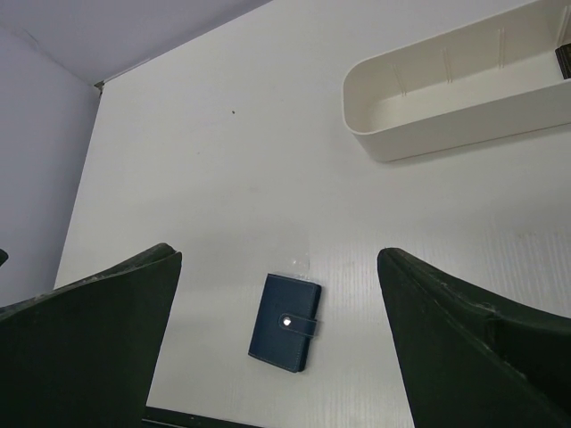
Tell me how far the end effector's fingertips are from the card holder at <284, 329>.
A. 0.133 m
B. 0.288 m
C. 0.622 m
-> B
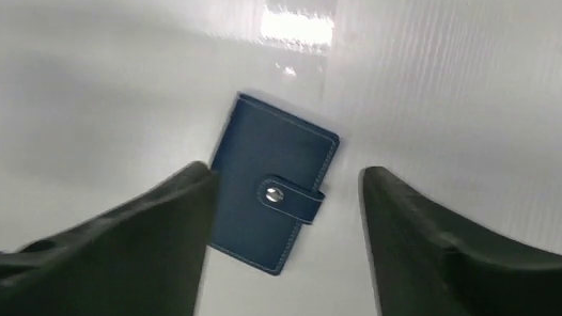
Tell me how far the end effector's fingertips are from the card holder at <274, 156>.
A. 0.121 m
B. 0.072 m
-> A
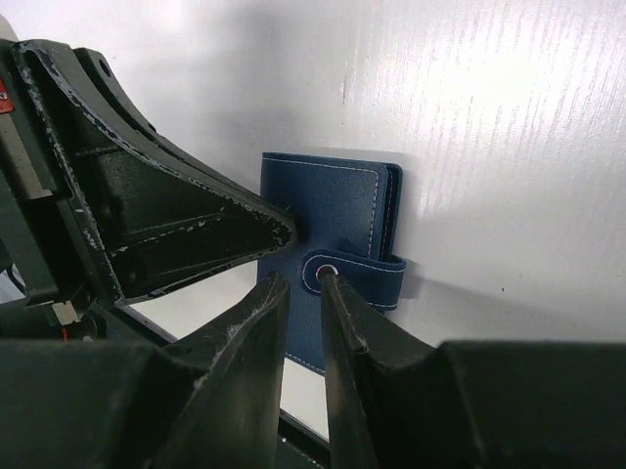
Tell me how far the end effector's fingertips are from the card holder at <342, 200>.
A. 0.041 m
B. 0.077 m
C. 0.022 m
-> A
